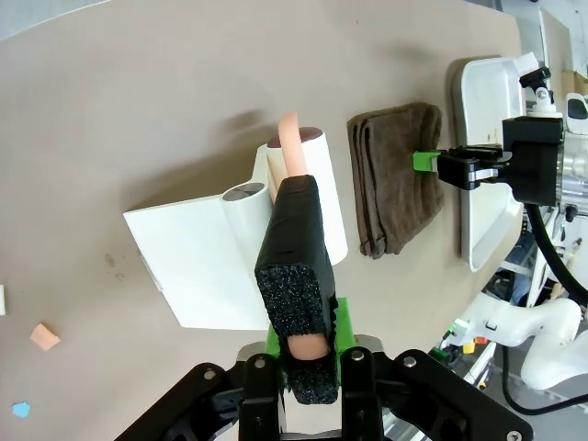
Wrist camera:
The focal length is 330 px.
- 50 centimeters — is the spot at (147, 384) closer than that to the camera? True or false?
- true
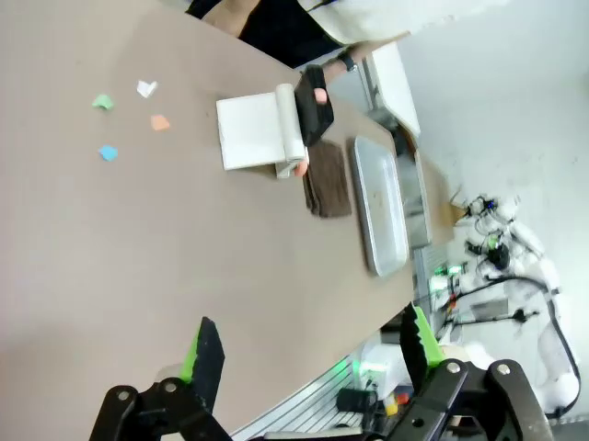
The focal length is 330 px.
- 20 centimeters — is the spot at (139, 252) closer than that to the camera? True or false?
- false
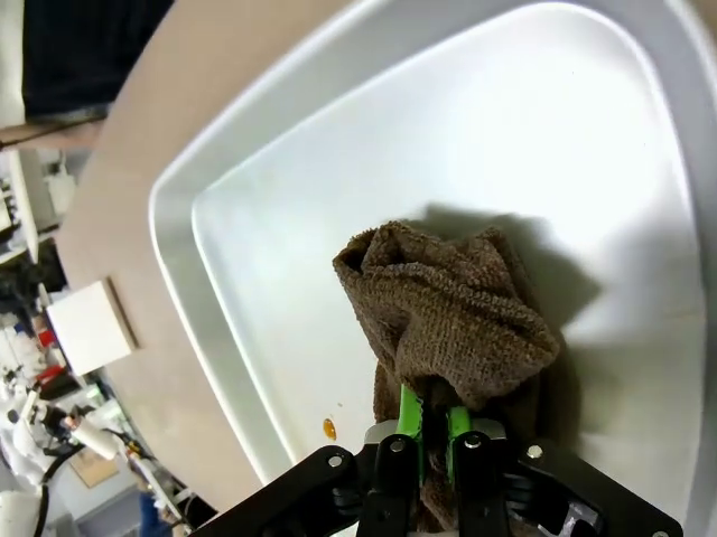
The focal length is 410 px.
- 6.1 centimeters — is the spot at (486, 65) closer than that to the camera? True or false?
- false
